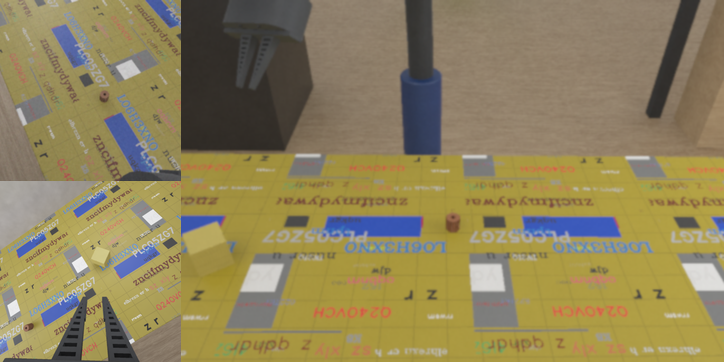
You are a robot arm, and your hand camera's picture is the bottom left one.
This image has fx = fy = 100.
jaw alignment to the gear at (28, 327):
left by 7.8 in and down by 8.5 in
tool tip to the block at (101, 256):
7.4 in
the gear at (28, 327) distance from lens:
12.7 in
